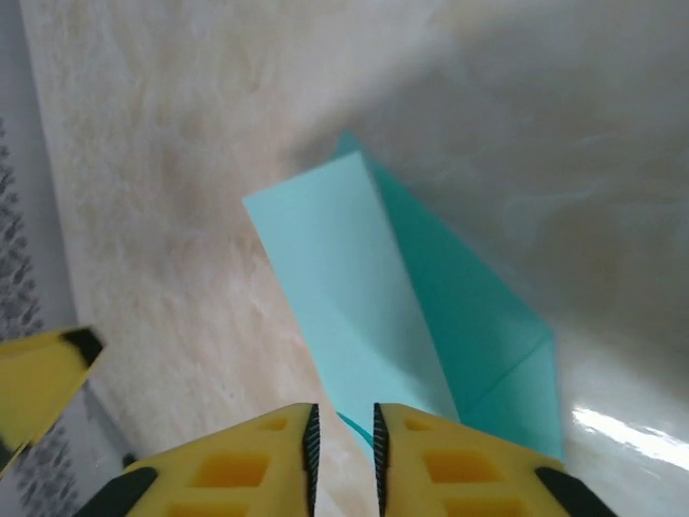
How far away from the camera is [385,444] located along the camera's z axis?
7.4 cm

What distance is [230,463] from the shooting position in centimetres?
7.1

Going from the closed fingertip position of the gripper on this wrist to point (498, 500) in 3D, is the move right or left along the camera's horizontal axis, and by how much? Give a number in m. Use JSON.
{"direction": "right", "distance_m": 0.020}

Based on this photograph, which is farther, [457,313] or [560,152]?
[457,313]

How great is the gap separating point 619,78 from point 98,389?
0.65m

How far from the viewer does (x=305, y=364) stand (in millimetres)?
195

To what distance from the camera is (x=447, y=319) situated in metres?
0.13

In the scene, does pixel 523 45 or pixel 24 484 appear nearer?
pixel 523 45

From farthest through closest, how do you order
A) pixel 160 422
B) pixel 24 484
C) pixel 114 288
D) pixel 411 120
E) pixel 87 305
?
pixel 24 484
pixel 87 305
pixel 114 288
pixel 160 422
pixel 411 120

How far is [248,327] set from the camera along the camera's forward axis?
0.23 metres

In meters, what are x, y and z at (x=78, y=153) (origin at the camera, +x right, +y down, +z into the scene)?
(-0.268, -0.110, 0.422)

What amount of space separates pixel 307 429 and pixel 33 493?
0.79 meters

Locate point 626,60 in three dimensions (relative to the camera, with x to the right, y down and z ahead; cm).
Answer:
(5.9, -4.2, 8.8)

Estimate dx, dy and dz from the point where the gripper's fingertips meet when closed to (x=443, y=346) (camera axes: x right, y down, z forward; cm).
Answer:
(3.1, -0.9, 4.1)

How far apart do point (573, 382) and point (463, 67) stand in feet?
0.29

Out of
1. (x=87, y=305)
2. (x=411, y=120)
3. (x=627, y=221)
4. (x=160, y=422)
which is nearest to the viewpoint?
(x=627, y=221)

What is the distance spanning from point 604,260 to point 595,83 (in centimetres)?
3.9

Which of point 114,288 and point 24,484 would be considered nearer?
point 114,288

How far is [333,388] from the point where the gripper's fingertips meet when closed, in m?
0.09

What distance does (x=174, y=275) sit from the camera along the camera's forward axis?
11.48 inches

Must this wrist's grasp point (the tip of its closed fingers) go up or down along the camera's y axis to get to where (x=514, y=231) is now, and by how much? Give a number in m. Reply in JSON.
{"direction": "up", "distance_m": 0.044}

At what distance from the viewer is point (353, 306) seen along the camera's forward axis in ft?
0.49

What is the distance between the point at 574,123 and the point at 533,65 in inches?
0.69

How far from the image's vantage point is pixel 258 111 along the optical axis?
185mm

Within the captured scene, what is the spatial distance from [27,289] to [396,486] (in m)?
0.68

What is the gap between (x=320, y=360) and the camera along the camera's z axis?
0.18m

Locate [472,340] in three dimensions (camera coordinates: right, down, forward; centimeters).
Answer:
(3.8, 2.3, 12.7)
